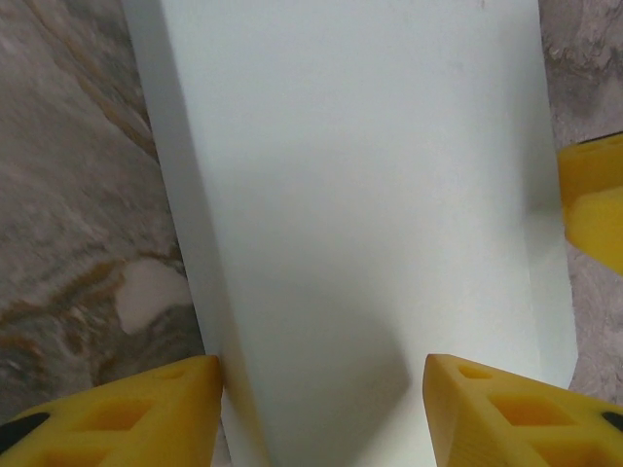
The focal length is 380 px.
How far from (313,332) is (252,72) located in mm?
56

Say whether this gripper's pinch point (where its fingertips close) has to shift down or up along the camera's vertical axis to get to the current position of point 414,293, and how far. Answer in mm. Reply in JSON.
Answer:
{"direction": "up", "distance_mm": 19}

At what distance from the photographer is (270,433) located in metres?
0.08

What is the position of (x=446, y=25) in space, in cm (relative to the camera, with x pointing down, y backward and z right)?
(-6.0, -10.9, 3.7)

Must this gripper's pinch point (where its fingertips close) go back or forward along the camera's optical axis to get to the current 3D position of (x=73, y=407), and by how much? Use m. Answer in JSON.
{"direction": "back", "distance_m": 0.027}

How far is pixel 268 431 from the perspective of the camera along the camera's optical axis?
7.9 centimetres

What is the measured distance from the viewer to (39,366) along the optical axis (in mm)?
89

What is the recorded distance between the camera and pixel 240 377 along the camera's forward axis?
83 mm

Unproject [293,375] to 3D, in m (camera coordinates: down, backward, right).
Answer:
(0.030, -0.082, -0.005)

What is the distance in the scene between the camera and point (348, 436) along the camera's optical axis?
0.09 m

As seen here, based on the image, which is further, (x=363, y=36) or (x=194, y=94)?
(x=363, y=36)

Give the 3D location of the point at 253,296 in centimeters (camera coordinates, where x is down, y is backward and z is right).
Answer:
(1.3, -7.7, -1.3)

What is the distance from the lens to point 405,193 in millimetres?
100

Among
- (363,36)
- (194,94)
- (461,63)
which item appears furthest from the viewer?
(461,63)

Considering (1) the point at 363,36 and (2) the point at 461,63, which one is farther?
(2) the point at 461,63

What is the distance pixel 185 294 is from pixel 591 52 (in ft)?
0.97

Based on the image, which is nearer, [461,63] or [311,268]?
[311,268]

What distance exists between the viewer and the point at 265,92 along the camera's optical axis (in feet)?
0.26

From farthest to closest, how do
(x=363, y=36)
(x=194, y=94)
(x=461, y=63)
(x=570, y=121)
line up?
(x=570, y=121) → (x=461, y=63) → (x=363, y=36) → (x=194, y=94)

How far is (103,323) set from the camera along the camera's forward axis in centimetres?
9.6

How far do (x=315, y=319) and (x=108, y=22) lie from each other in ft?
0.30

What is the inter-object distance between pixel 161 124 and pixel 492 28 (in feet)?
0.35

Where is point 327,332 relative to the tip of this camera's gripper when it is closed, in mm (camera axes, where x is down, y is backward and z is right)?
(-13, 6, 1)

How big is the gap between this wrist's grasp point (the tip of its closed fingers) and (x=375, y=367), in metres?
0.01

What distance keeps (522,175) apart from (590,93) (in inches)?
6.95

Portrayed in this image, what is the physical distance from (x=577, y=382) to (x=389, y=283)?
222mm

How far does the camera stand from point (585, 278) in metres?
0.25
